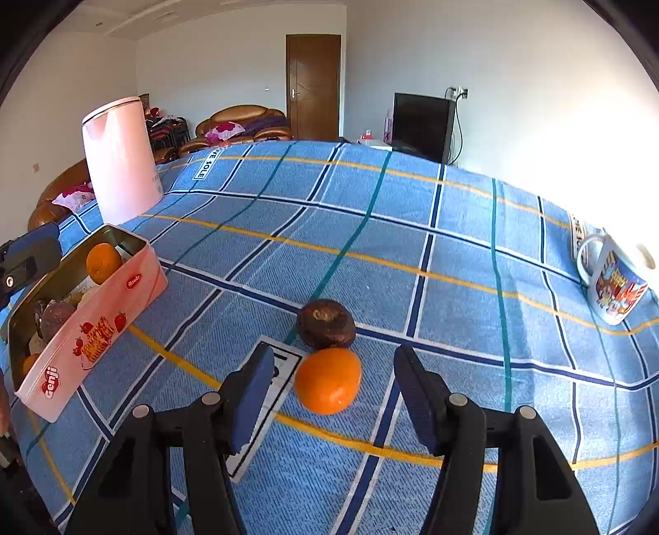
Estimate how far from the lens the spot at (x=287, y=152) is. around 13.8 inches
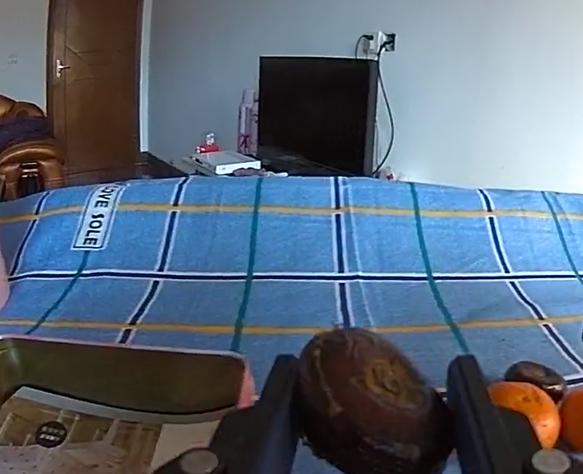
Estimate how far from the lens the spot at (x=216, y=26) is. around 115.7 inches
